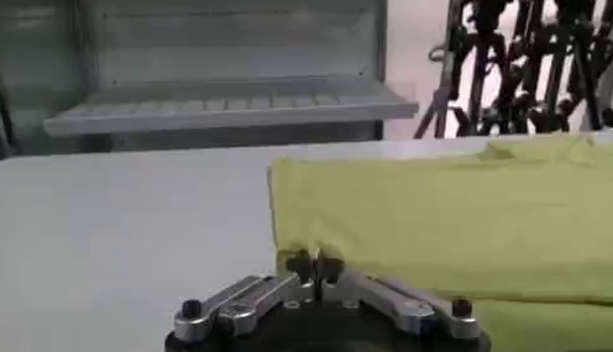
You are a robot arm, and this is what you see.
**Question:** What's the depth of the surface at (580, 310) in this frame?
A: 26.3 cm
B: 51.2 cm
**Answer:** A

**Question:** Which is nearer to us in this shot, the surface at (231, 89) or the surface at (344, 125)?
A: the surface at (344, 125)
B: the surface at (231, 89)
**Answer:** B

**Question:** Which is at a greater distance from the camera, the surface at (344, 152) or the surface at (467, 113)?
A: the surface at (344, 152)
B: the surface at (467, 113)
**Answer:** B

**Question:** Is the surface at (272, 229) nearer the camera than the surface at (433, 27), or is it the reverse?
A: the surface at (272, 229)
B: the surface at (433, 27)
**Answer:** A

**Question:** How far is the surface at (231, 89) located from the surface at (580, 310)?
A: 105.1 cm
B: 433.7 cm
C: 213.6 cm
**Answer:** A

